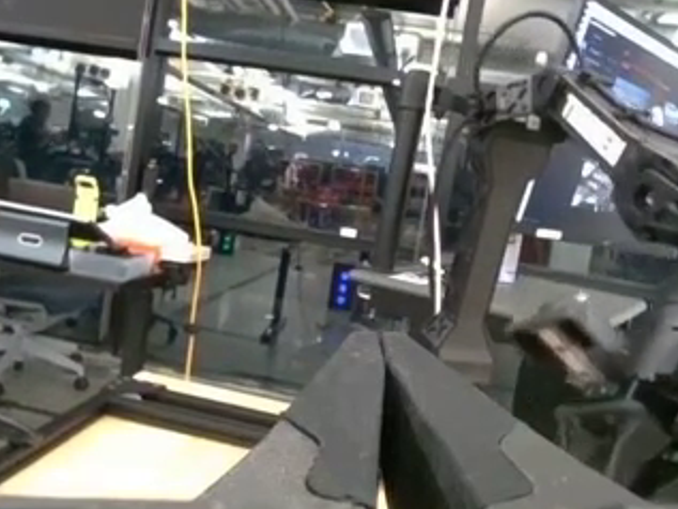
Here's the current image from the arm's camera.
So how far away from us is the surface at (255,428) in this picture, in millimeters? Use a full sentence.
From the lens, the surface at (255,428) is about 799 mm away.
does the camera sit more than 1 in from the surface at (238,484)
yes
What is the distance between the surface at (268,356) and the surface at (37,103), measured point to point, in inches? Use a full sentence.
distance from the surface at (268,356) to the surface at (37,103) is roughly 66.5 in
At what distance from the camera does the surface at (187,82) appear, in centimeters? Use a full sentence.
From where the picture was taken, the surface at (187,82) is about 323.8 cm away.
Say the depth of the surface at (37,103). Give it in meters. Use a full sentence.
The distance from the camera to the surface at (37,103) is 3.321 m.
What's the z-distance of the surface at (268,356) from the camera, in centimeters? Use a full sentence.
The surface at (268,356) appears at a camera distance of 348.7 cm.
